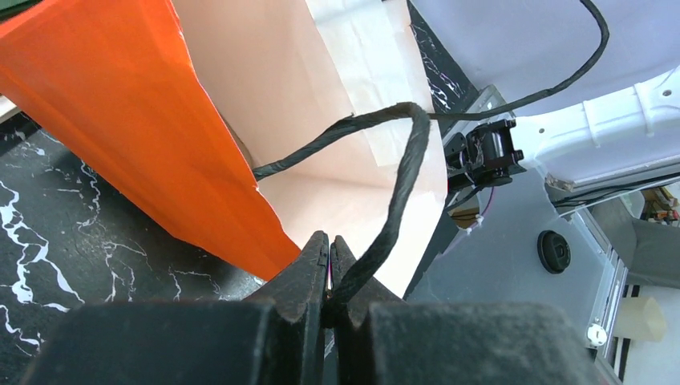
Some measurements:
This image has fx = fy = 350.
> Distance of pixel (99, 281) from the lens? (Unit: millimetres) Digits only.
330
> Is pixel (62, 292) nearer the camera than pixel (545, 187), or is it the reverse?
pixel (62, 292)
> Pixel (301, 354) and pixel (409, 337): which is further from the camera?
pixel (301, 354)
> How far does pixel (467, 32) lie from the point of view of this shot? (Unit: millimetres) Digits only.
708
